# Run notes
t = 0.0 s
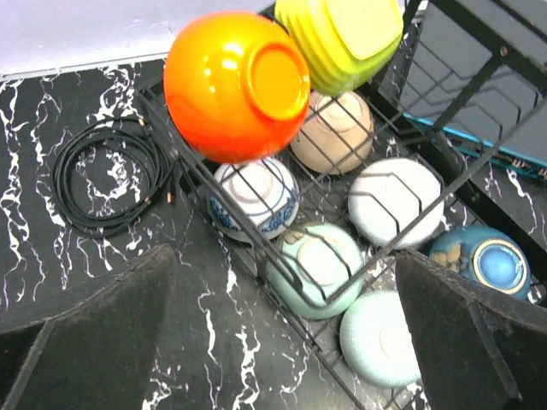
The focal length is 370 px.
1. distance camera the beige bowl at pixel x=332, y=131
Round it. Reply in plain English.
The scene depth at the beige bowl at pixel x=332, y=131 is 45 cm.
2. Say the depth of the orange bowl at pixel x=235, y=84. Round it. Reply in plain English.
The orange bowl at pixel x=235, y=84 has a depth from the camera of 23 cm.
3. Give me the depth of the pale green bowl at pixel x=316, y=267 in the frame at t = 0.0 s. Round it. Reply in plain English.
The picture puts the pale green bowl at pixel x=316, y=267 in the frame at t = 0.0 s at a depth of 39 cm.
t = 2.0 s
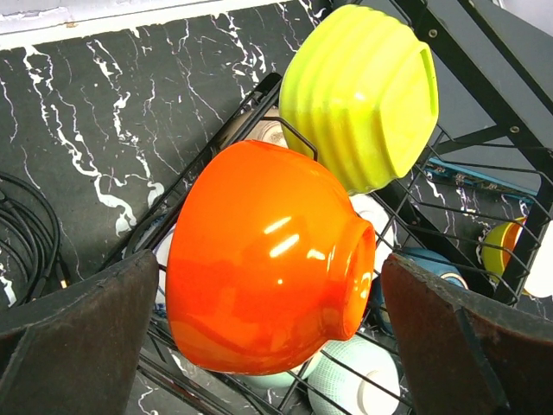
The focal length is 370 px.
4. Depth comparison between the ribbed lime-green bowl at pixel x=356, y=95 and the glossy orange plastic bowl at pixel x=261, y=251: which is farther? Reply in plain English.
Ranking the ribbed lime-green bowl at pixel x=356, y=95 and the glossy orange plastic bowl at pixel x=261, y=251 by depth, the farther comes out as the ribbed lime-green bowl.
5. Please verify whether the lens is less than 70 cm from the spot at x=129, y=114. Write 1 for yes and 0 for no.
1
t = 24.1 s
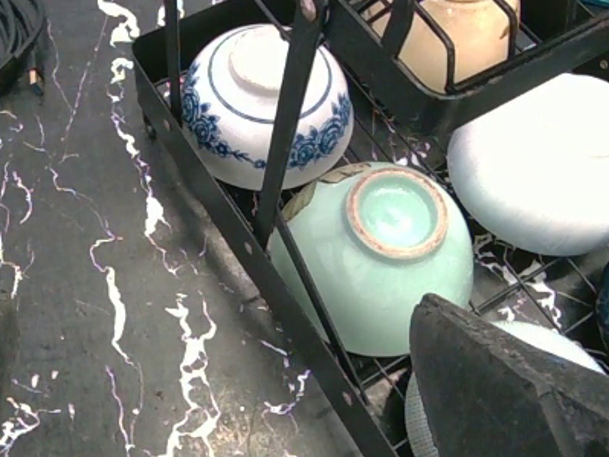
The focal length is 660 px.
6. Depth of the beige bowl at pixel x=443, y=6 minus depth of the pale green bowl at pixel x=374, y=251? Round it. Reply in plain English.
Along the viewing axis, the beige bowl at pixel x=443, y=6 lies beyond the pale green bowl at pixel x=374, y=251 by 8 cm.
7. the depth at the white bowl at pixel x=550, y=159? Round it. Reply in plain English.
From where the picture was taken, the white bowl at pixel x=550, y=159 is about 38 cm away.
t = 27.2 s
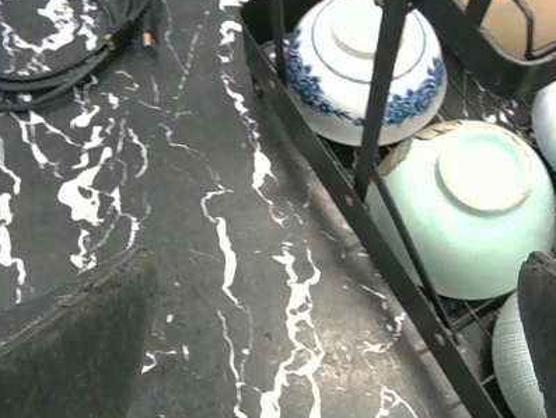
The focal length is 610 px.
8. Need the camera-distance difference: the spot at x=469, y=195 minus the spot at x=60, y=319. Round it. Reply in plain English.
With the spot at x=60, y=319 set to zero depth, the spot at x=469, y=195 sits at 22 cm.
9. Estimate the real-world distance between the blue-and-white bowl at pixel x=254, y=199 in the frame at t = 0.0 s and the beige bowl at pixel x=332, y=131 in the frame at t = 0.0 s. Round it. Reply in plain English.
distance from the blue-and-white bowl at pixel x=254, y=199 in the frame at t = 0.0 s to the beige bowl at pixel x=332, y=131 in the frame at t = 0.0 s is roughly 13 cm
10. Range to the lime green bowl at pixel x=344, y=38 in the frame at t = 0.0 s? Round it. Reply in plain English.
By my estimate, the lime green bowl at pixel x=344, y=38 in the frame at t = 0.0 s is 27 cm from the camera.
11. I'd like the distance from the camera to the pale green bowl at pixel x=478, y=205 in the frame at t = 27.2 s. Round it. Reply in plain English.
The distance from the camera to the pale green bowl at pixel x=478, y=205 in the frame at t = 27.2 s is 32 cm.
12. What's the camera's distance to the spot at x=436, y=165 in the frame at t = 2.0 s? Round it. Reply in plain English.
Looking through the camera, the spot at x=436, y=165 in the frame at t = 2.0 s is about 52 cm away.
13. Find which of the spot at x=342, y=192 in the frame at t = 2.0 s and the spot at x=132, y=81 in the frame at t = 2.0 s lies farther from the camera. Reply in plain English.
Of the spot at x=342, y=192 in the frame at t = 2.0 s and the spot at x=132, y=81 in the frame at t = 2.0 s, the one with the larger depth is the spot at x=132, y=81 in the frame at t = 2.0 s.
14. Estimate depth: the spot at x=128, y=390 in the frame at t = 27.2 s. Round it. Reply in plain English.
Measured from the camera, the spot at x=128, y=390 in the frame at t = 27.2 s is 14 cm away.
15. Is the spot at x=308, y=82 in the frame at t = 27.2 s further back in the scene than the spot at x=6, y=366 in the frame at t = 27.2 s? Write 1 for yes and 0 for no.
1
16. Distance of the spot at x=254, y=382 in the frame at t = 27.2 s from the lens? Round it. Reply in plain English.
Looking through the camera, the spot at x=254, y=382 in the frame at t = 27.2 s is about 38 cm away.
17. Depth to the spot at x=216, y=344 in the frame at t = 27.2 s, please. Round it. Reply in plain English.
The picture puts the spot at x=216, y=344 in the frame at t = 27.2 s at a depth of 39 cm.
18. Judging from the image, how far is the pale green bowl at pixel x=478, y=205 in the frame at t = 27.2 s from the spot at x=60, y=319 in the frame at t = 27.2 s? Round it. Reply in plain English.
The estimated distance from the spot at x=60, y=319 in the frame at t = 27.2 s to the pale green bowl at pixel x=478, y=205 in the frame at t = 27.2 s is 26 cm.
